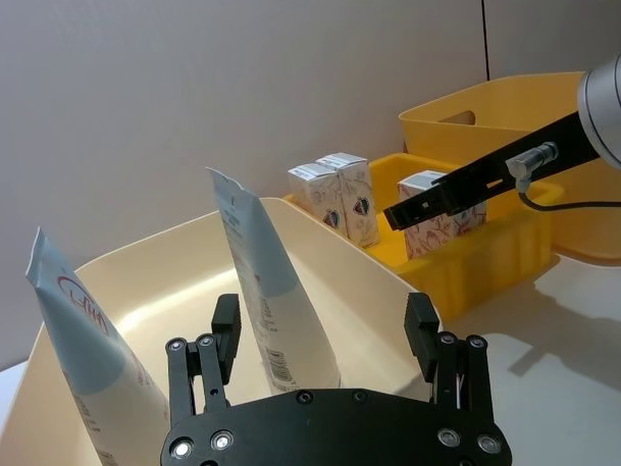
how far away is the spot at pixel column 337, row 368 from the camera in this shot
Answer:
272 mm from the camera.
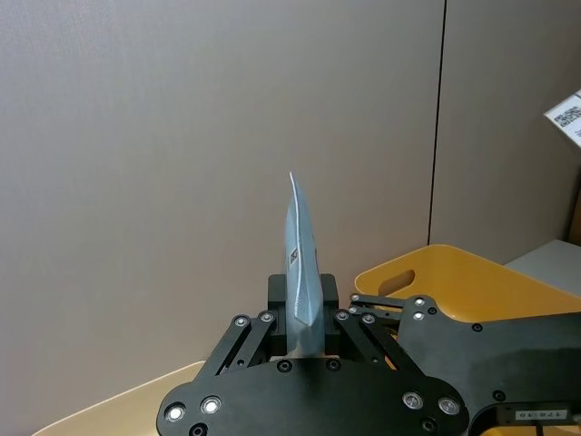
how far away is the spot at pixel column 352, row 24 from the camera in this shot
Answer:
400 mm from the camera.
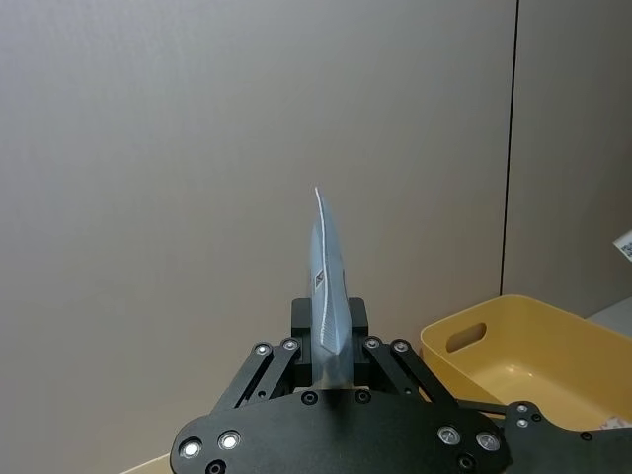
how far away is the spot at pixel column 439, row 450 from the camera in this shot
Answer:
105 mm from the camera.
